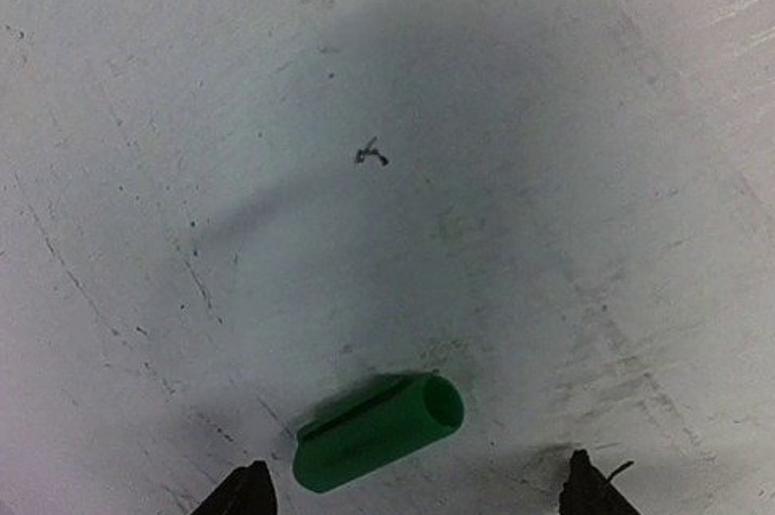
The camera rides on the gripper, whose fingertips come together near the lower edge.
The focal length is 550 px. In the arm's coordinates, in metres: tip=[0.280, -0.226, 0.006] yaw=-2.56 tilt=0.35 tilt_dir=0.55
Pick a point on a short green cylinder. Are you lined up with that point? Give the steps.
Short green cylinder: at (405, 412)
Where the gripper would land: (441, 451)
Offset right in the picture ≈ -0.004 m
Offset up in the picture ≈ 0.017 m
Picture right, in the arm's axes = (cos(yaw), sin(yaw)) = (cos(-2.56), sin(-2.56)) = (-0.836, -0.549)
Picture up, in the arm's axes = (-sin(yaw), cos(yaw)) = (0.549, -0.836)
Move = offset right × picture right + offset up × picture up = -0.004 × (-0.836, -0.549) + 0.017 × (0.549, -0.836) = (0.013, -0.012) m
New position = tip + move = (0.280, -0.226) + (0.013, -0.012) = (0.293, -0.238) m
Length of the move = √(0.013² + (-0.012)²) = 0.018 m
Lined up (within 0.02 m)? 0.018 < 0.02, so yes
